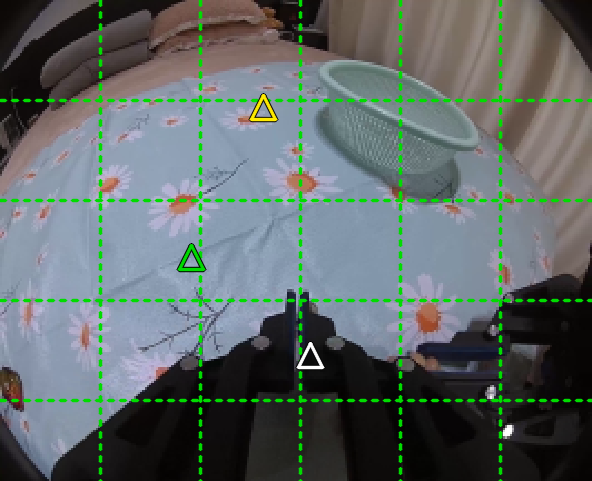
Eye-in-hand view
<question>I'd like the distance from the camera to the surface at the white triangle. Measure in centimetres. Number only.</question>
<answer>7.5</answer>
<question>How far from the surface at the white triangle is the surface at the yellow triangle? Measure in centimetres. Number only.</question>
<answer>30.9</answer>
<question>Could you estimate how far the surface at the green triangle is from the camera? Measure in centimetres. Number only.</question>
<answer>14.3</answer>
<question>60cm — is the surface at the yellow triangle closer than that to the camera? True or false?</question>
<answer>true</answer>
